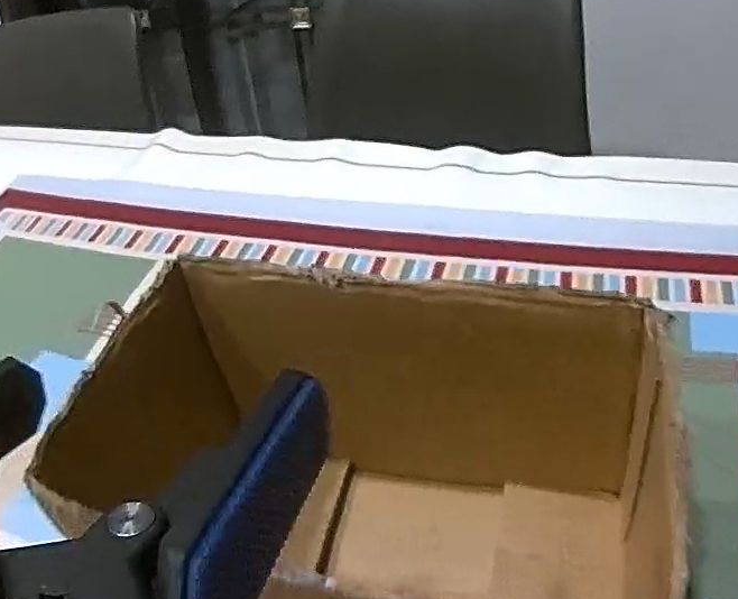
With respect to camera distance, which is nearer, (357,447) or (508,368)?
(508,368)

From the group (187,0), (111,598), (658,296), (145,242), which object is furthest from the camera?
(187,0)

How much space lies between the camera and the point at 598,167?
61.4 centimetres

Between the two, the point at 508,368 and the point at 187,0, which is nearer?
the point at 508,368

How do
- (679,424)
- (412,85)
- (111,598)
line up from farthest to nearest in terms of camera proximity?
(412,85), (679,424), (111,598)

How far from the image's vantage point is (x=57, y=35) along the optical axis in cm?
89.2

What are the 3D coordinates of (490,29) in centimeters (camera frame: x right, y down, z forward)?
(14.9, -34.8, 83.8)

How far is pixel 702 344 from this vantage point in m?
0.431

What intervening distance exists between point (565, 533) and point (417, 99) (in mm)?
680

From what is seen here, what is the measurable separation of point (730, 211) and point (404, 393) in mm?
367

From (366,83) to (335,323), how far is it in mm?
664

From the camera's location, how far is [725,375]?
0.407m

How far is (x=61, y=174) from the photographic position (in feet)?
2.471

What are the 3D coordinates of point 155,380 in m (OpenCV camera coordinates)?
(-0.105, 0.041, 0.324)

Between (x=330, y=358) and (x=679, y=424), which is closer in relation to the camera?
(x=679, y=424)

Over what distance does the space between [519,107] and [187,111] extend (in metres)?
1.359

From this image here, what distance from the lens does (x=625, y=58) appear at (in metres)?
1.253

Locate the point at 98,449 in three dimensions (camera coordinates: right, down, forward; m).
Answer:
(-0.120, 0.067, 0.282)

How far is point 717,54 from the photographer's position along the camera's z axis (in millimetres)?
1177

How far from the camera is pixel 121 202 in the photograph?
0.685 m

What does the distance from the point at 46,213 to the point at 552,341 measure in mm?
593

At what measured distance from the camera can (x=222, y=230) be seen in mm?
620

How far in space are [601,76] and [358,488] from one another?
116.4 centimetres
